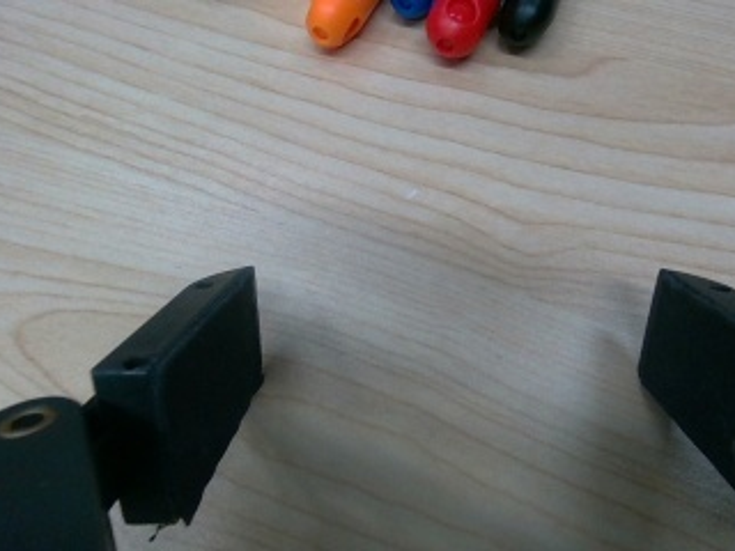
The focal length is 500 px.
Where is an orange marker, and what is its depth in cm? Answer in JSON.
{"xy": [331, 30], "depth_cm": 13.8}
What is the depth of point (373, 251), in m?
0.116
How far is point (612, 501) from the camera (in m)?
0.091
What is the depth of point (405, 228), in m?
0.119
